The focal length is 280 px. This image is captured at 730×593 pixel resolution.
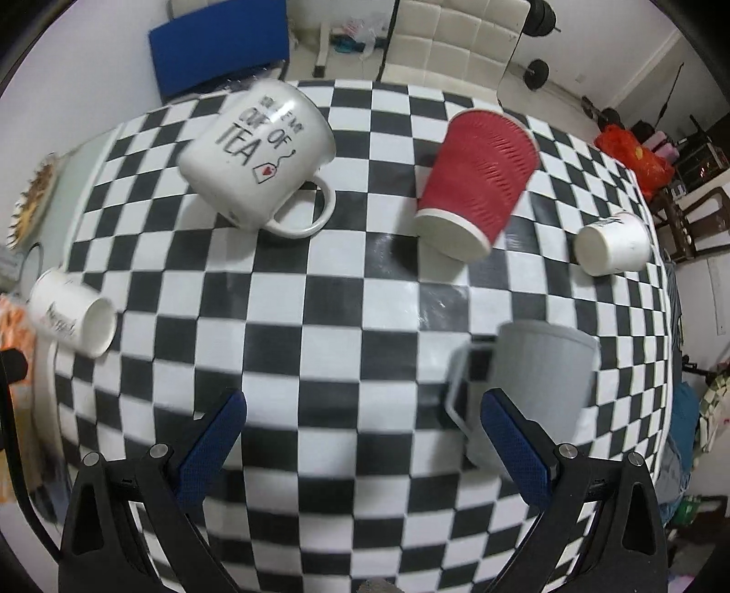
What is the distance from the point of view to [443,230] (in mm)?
191

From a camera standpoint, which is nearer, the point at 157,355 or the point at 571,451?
the point at 571,451

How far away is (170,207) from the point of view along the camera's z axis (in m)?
0.21

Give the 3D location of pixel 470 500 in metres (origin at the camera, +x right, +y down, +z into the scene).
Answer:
(0.094, 0.171, 0.191)

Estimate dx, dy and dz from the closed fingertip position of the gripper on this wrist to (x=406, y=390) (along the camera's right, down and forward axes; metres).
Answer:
(0.032, 0.027, 0.075)

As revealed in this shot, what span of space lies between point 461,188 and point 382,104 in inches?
6.85

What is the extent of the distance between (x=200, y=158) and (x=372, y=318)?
0.538ft

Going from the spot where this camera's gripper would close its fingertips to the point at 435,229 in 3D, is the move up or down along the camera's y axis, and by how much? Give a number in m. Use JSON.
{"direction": "up", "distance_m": 0.092}

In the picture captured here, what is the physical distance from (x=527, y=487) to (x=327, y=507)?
177mm

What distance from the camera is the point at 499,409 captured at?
90mm

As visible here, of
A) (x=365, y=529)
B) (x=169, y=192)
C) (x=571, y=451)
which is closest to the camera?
(x=571, y=451)

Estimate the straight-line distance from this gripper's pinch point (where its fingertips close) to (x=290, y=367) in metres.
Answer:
0.09

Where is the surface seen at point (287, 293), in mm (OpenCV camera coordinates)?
(-57, -10, 209)

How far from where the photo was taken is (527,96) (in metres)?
1.31

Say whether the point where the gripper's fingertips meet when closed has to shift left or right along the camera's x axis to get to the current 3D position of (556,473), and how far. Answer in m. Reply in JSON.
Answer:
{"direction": "right", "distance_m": 0.054}

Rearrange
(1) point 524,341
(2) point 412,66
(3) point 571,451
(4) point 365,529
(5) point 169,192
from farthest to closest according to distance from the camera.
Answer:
1. (2) point 412,66
2. (5) point 169,192
3. (4) point 365,529
4. (1) point 524,341
5. (3) point 571,451

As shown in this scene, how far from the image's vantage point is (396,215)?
22.9 centimetres

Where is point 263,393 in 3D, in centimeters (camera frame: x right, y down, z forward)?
(-7.4, 6.5, 19.4)

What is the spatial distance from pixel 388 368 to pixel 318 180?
0.16 m

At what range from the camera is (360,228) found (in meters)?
0.22

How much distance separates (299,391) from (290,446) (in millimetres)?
45

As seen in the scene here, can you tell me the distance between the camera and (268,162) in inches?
5.95

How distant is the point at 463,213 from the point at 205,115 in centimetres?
30.6

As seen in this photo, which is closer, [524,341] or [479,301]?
[524,341]

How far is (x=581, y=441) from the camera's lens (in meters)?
0.21

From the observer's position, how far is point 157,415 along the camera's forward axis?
0.18 metres

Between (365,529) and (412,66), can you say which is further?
(412,66)
